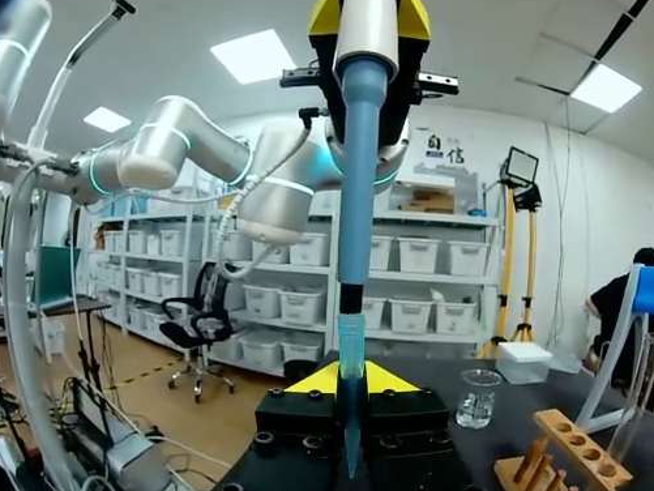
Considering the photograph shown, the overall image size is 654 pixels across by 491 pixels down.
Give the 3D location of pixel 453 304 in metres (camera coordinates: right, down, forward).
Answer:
(0.838, 0.389, 1.665)

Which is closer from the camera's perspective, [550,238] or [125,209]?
[550,238]

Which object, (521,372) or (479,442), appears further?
(521,372)

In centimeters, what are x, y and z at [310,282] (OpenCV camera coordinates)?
(-14.6, 31.3, 232.3)

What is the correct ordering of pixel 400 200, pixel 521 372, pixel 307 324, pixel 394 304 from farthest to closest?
pixel 400 200, pixel 307 324, pixel 394 304, pixel 521 372

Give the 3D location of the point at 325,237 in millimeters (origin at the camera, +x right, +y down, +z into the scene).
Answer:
(-10, -62, 1984)

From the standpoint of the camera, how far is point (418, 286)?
209.7 cm

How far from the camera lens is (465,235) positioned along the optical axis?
2130 mm

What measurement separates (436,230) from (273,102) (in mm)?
2124

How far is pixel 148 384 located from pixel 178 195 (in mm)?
1698

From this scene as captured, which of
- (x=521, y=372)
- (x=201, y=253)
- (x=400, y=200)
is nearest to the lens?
(x=521, y=372)

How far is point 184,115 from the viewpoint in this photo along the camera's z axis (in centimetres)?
44.6

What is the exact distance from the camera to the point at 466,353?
187.4 cm

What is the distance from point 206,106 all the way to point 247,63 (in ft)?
3.427

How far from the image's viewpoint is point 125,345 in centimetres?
223.7

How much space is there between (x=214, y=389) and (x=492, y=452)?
2.010 metres

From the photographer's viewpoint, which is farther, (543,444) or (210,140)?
(210,140)

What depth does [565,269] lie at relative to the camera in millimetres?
1882

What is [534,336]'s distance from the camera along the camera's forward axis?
1.896m

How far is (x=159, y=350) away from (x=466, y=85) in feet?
12.746

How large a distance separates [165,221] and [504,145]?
12.462ft

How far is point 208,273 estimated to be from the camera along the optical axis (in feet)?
6.698

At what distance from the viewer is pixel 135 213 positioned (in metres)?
2.819
